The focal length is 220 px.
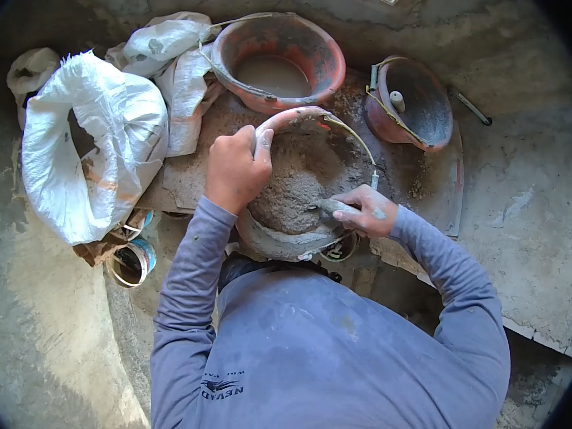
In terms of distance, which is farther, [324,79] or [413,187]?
[413,187]

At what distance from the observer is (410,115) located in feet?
1.992

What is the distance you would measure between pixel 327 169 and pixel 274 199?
0.516 ft

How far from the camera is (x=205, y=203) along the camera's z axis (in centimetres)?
29.9

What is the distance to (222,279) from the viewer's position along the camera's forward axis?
663 mm

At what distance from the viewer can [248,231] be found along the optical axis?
1.211ft

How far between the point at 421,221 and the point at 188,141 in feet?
1.728

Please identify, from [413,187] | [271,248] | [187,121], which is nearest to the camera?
[271,248]

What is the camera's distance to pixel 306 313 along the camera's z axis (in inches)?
13.35

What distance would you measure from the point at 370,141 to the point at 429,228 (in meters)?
0.406

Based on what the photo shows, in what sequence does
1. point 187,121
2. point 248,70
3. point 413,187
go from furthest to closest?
point 413,187, point 248,70, point 187,121

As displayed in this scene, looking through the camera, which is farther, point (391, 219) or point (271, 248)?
point (271, 248)

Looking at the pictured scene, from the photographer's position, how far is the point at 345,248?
4.412ft

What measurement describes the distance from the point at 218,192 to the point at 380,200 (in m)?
0.266

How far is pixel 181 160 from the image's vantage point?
0.536 meters

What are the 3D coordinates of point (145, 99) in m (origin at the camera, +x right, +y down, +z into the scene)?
(-0.270, -0.229, 0.323)

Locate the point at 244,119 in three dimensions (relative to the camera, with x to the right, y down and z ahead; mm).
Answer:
(-111, -263, 558)

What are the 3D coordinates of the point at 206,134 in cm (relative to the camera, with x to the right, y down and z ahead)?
(-21.2, -21.8, 54.1)

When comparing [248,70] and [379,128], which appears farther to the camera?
[379,128]

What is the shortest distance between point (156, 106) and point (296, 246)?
1.297 ft

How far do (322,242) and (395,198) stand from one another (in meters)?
0.375

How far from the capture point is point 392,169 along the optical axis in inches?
25.99

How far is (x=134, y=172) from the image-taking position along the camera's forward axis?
326mm
